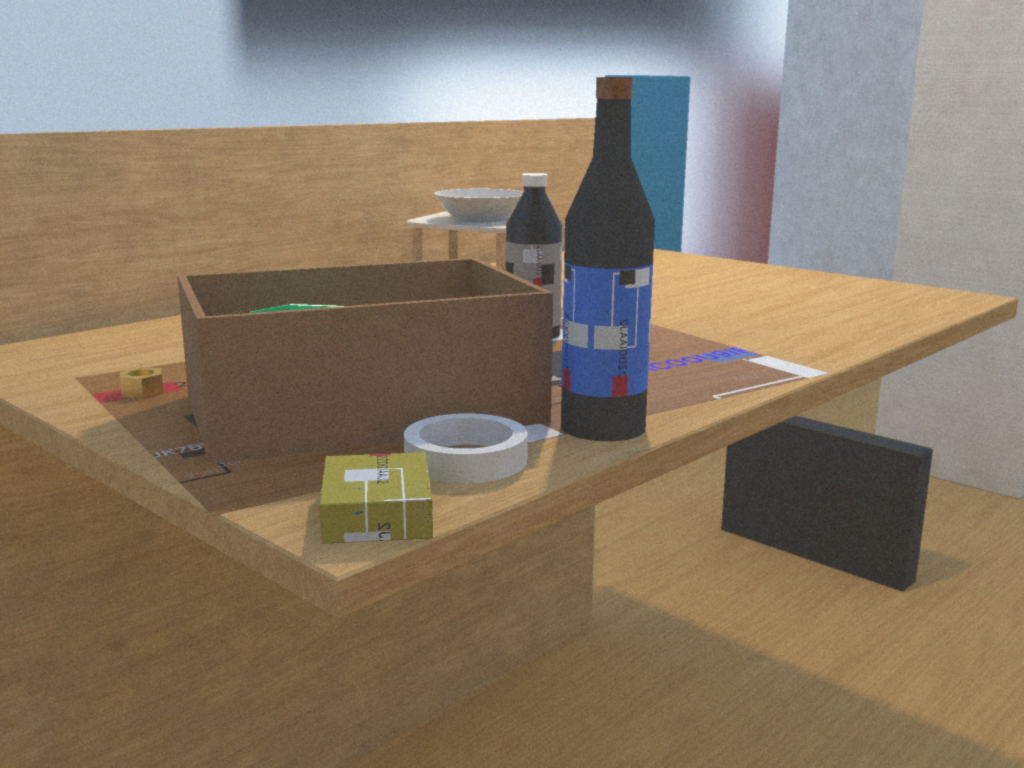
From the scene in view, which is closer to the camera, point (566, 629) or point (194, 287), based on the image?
point (194, 287)

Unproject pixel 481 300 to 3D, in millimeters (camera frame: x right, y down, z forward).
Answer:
(-26, -71, 866)

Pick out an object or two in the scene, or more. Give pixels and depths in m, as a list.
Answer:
- box (376, 498): 0.678 m

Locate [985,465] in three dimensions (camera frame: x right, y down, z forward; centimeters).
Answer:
(139.7, 24.1, 299.5)

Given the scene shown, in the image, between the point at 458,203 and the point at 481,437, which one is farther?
the point at 458,203

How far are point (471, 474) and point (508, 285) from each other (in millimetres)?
252

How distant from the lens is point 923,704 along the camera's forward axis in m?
1.967

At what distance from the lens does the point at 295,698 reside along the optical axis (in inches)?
65.56

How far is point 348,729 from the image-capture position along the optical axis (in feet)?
5.801

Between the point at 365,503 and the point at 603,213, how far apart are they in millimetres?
316

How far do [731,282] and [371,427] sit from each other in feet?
2.916

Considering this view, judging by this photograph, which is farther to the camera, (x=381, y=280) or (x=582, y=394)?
(x=381, y=280)

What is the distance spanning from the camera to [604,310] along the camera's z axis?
0.842 metres

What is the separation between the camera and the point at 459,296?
1.064 metres

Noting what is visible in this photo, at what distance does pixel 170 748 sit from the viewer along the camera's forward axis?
4.943ft

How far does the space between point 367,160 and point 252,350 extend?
0.814 m

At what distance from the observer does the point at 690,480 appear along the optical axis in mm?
3080

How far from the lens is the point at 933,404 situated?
10.060 ft
